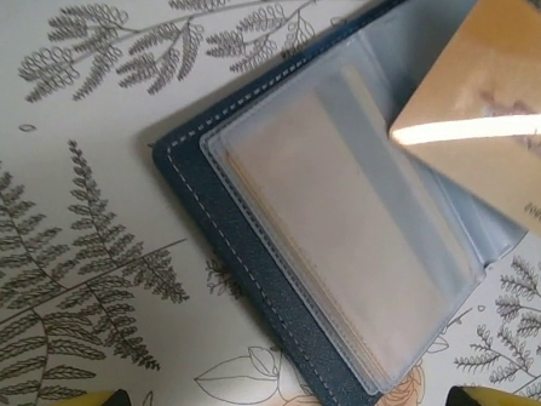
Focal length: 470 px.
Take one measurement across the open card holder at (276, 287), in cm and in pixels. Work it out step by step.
Real size ≈ 10.2 cm
Opposite edges: (308, 42), (476, 285)
Size in the image = sqrt((476 - 308)^2 + (285 - 42)^2) = 295 px
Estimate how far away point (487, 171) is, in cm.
15.6
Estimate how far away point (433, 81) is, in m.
0.146
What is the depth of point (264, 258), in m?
0.132
